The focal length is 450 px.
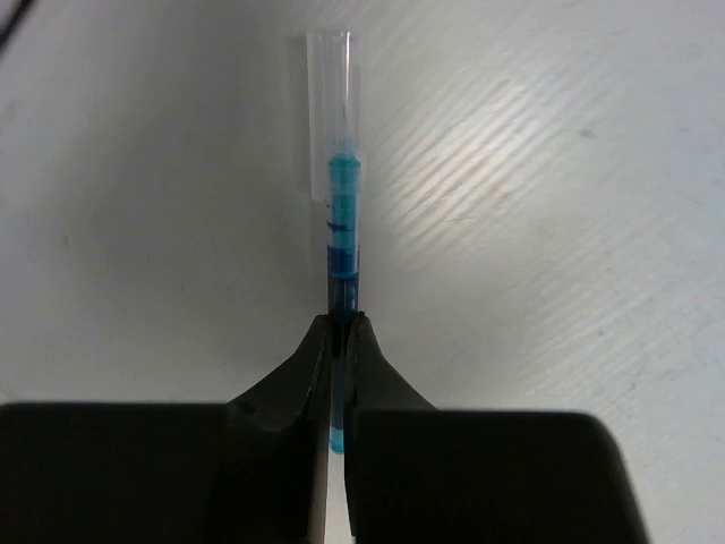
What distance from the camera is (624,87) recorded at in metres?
0.130

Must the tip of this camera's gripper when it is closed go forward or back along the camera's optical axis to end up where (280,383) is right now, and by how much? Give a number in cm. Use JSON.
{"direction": "back", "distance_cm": 6.1}

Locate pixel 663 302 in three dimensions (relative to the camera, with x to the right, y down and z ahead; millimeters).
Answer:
(107, 8, 157)

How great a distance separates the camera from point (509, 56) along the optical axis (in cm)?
12.6

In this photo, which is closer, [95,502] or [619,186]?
[95,502]

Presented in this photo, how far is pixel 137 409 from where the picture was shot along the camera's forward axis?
0.114ft

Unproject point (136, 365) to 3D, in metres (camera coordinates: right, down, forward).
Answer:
(-0.083, 0.032, 0.161)

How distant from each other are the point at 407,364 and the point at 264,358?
52 mm

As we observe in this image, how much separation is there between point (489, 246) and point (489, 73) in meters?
0.053

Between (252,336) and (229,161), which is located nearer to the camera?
(229,161)

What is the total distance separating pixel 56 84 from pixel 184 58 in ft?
0.125

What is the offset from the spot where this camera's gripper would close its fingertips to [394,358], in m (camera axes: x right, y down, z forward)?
(0.018, 0.013, 0.013)

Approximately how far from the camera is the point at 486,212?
143 millimetres

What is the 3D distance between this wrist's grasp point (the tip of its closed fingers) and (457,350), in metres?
0.044

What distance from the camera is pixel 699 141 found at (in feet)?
0.446

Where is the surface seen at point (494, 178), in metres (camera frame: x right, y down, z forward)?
(0.041, -0.031, 0.139)

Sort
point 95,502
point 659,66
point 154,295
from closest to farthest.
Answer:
point 95,502 → point 659,66 → point 154,295

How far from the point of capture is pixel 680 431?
179 mm

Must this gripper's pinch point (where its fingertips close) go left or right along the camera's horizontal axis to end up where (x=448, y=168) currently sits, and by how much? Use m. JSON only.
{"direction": "right", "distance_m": 0.033}

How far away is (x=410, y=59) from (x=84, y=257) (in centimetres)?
12.1

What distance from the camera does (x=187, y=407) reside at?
1.38 inches

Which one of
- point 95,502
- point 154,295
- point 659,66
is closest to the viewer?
point 95,502

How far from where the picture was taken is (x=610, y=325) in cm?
16.0

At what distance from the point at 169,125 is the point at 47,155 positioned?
3.9 centimetres

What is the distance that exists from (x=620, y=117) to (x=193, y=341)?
0.519 feet

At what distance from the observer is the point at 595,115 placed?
0.133 m

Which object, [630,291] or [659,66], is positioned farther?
[630,291]
